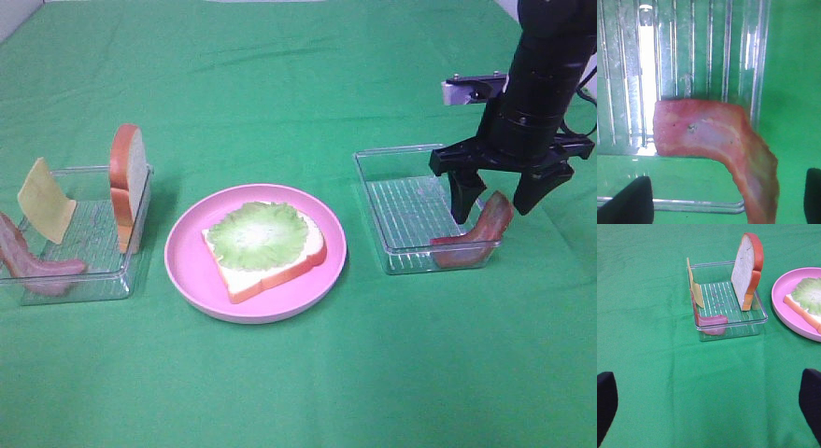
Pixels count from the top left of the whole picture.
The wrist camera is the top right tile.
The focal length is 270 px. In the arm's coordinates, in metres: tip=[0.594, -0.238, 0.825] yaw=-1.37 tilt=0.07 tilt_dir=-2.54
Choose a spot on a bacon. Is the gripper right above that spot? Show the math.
Bacon: pixel (712, 136)
Spot straight below the gripper: (719, 128)
Gap right in the image ≈ -0.005 m
Gap up in the image ≈ -0.007 m
Image right, in the arm's axes = (cos(yaw), sin(yaw)) = (cos(-1.37), sin(-1.37)) = (0.199, -0.980)
Image up, in the arm's axes = (-sin(yaw), cos(yaw)) = (0.980, 0.199)
Move = gap right × image right + gap up × image up = -0.005 × (0.199, -0.980) + (-0.007) × (0.980, 0.199) = (-0.008, 0.004) m
Goal = tip + move = (0.594, -0.238) + (-0.008, 0.004) = (0.586, -0.234) m
Distance to move = √((-0.008)² + 0.004²) = 0.009 m
Lined up (within 0.02 m)? 0.009 < 0.02, so yes
